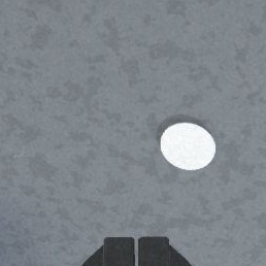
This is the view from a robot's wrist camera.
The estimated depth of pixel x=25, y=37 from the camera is 19.5 cm.
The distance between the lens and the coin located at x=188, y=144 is 19.7 cm.
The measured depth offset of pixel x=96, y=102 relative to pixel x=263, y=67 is 2.7 cm.
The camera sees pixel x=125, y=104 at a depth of 19.8 cm.
